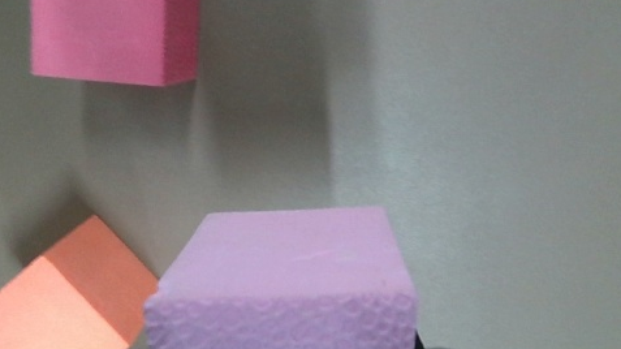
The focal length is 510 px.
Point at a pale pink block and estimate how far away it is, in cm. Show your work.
Location: (280, 317)
Endpoints: (146, 325), (415, 325)
Span in pixels = 415 − 146 = 269 px
Real span ≈ 6.1 cm
Distance = focal length × real span / span in pixels = 510 × 6.1 / 269 = 11.6 cm
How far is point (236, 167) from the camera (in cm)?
28.9
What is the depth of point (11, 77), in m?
0.280
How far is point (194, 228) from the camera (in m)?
0.295
